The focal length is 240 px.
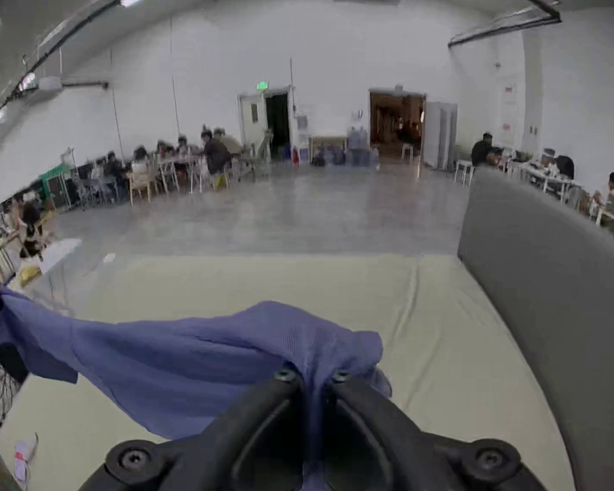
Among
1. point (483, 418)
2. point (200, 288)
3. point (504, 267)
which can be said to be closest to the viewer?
point (483, 418)

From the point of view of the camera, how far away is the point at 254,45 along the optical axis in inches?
192.11

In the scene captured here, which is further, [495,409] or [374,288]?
[374,288]

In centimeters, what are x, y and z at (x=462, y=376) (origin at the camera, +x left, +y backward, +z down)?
(-47.2, -57.3, 39.4)

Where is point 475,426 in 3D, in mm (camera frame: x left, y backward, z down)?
(-451, -427, 479)

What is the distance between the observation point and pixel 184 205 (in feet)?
12.853

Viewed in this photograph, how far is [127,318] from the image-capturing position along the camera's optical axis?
2.797 ft

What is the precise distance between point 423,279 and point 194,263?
1.148 m

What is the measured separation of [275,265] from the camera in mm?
1168

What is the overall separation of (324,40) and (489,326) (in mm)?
6825

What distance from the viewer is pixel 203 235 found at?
2821 mm

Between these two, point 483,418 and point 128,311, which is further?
point 128,311

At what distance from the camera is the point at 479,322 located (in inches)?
29.19

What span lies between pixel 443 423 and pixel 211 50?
7.791 meters

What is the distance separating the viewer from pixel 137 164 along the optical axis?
428.5cm

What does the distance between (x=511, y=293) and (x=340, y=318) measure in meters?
0.656

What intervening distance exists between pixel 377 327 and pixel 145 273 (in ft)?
3.938

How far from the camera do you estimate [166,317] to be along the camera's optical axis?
866mm

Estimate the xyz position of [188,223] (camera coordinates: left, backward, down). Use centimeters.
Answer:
(165.5, -316.8, -31.1)

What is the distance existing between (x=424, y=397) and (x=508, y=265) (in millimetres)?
575

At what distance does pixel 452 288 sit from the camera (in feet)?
3.045

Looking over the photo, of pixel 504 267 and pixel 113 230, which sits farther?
pixel 113 230

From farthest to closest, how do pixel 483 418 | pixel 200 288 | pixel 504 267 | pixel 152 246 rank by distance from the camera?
pixel 152 246 > pixel 200 288 > pixel 504 267 > pixel 483 418
